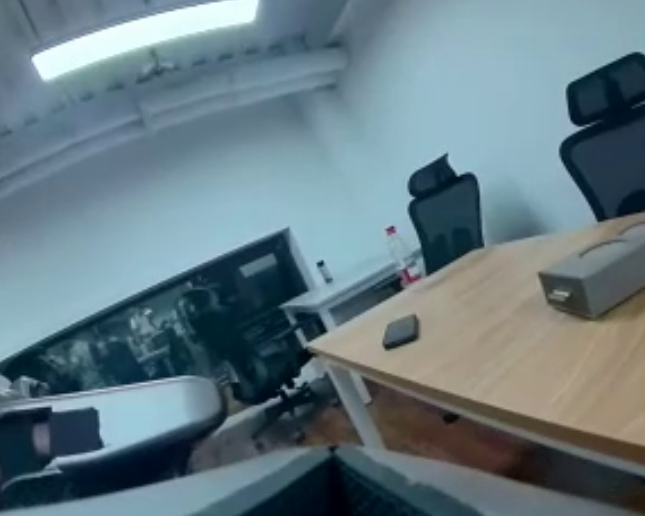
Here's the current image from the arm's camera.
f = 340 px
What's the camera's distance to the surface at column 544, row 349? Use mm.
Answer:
I'd estimate 397 millimetres.
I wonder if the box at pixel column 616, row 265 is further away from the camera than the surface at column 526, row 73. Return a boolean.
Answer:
false
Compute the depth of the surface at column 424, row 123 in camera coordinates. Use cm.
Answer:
228.5 centimetres.
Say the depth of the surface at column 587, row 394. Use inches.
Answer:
Maybe 10.9 inches.
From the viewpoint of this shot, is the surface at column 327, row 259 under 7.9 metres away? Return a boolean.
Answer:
true
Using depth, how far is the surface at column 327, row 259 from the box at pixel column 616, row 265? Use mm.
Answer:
It comes to 2817 millimetres.
